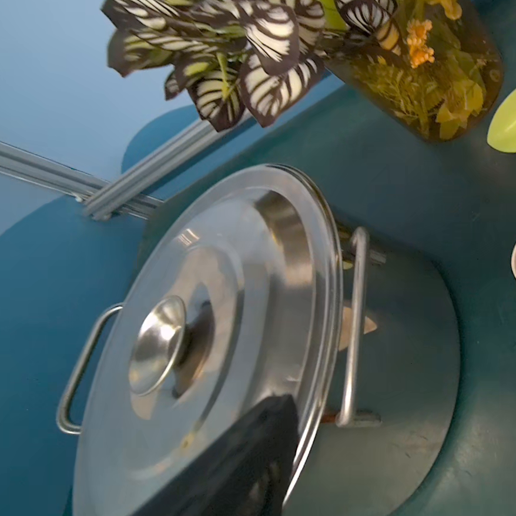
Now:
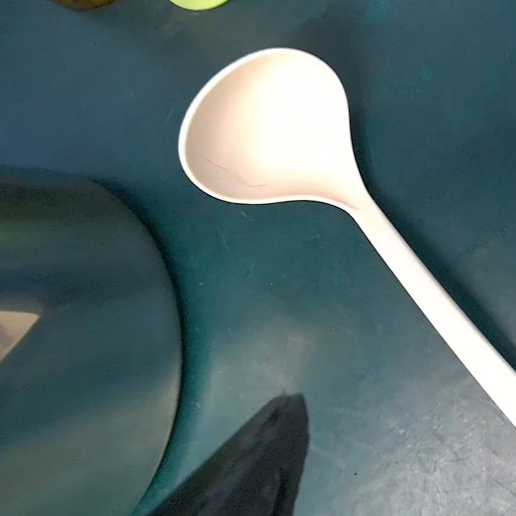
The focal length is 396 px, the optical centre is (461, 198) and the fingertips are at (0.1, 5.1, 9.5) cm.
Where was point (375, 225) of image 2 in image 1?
out of view
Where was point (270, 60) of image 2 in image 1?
out of view
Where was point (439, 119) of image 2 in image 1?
out of view
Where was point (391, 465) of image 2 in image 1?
out of view
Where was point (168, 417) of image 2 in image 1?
[433, 453]
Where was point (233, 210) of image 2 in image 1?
[512, 293]
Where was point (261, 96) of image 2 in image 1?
out of view
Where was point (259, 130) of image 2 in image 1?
out of view
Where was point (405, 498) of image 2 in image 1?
out of view
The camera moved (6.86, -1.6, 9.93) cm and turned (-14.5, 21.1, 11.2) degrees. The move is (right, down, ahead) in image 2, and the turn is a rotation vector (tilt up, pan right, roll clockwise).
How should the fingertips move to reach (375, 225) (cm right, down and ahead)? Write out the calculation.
Match in image 1: out of view, so can't triangulate
Depth: about 22.9 cm
Right of the camera: about -4.9 cm
Down from the camera: about 1.4 cm
Offset = (right, down, depth) - fingertips = (-4.9, 1.4, 22.9) - (0.1, 5.1, 9.5) = (-5.0, -3.7, 13.4) cm
Would closing now pinch that exact spot? no
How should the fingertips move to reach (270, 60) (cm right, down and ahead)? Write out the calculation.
Match in image 1: out of view, so can't triangulate
Depth: about 20.8 cm
Right of the camera: about -10.1 cm
Down from the camera: about -6.8 cm
Offset = (right, down, depth) - fingertips = (-10.1, -6.8, 20.8) - (0.1, 5.1, 9.5) = (-10.2, -11.9, 11.3) cm
Would closing now pinch that exact spot? no
